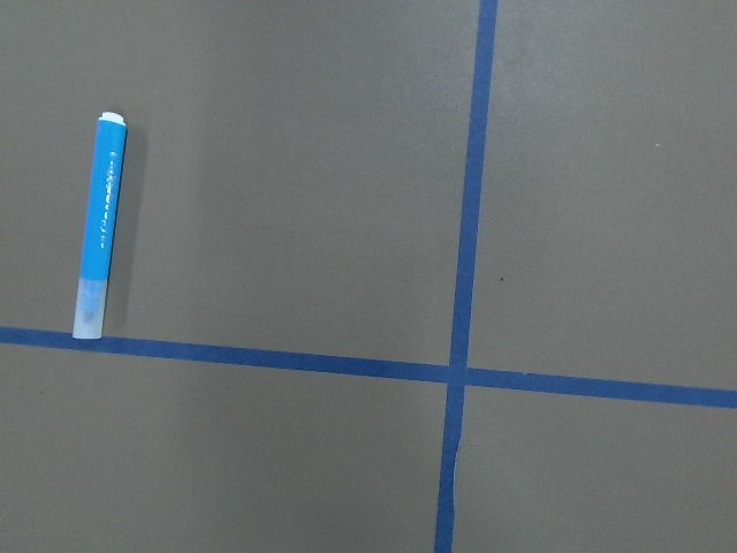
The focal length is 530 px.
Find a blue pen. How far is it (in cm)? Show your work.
Position in the image: (111, 126)
Edges: (85, 338), (113, 114)
Span in pixels = √((113 - 85)² + (338 - 114)²) = 226 px
True span ≈ 13.3 cm
Distance from the camera = focal length × true span / span in pixels = 530 × 13.3 / 226 = 31.2 cm
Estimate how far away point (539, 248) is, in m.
0.304
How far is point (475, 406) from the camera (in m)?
0.305
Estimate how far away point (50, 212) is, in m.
0.324
